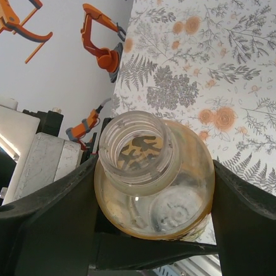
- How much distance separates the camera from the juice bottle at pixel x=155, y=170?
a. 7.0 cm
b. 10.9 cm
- b. 10.9 cm
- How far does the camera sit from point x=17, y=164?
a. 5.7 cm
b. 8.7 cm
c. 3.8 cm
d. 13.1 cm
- d. 13.1 cm
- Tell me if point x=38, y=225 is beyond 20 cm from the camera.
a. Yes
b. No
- b. No
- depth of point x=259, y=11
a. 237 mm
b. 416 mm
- b. 416 mm
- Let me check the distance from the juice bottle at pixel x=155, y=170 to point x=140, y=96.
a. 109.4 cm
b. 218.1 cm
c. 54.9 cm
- c. 54.9 cm
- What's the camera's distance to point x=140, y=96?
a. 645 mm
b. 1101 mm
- a. 645 mm
